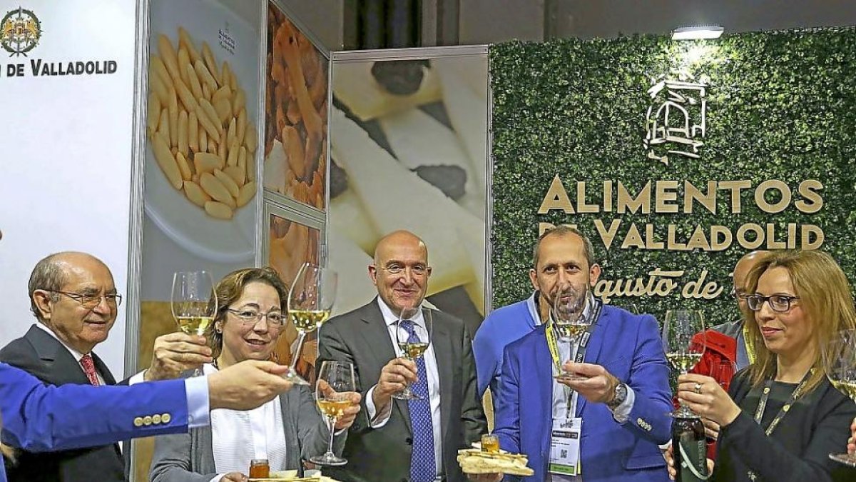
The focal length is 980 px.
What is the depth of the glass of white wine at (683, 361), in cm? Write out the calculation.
Edge pixels: (683, 309), (683, 415)
True span: about 30.3 cm
Span in pixels = 415 - 309 = 106 px
Depth = focal length * true span / span in pixels = 980 * 30.3 / 106 = 280.1 cm
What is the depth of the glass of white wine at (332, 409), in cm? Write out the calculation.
Edge pixels: (339, 361), (325, 466)
True span: about 27.9 cm
Span in pixels = sqrt((339 - 325)^2 + (466 - 361)^2) = 106 px
Depth = focal length * true span / span in pixels = 980 * 27.9 / 106 = 257.9 cm
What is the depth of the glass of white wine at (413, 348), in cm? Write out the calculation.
Edge pixels: (412, 308), (411, 400)
True span: about 27.0 cm
Span in pixels = sqrt((412 - 411)^2 + (400 - 308)^2) = 92 px
Depth = focal length * true span / span in pixels = 980 * 27.0 / 92 = 287.6 cm
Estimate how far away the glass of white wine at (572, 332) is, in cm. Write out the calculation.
Edge pixels: (573, 287), (563, 380)
True span: about 28.1 cm
Span in pixels = sqrt((573 - 563)^2 + (380 - 287)^2) = 94 px
Depth = focal length * true span / span in pixels = 980 * 28.1 / 94 = 293.0 cm
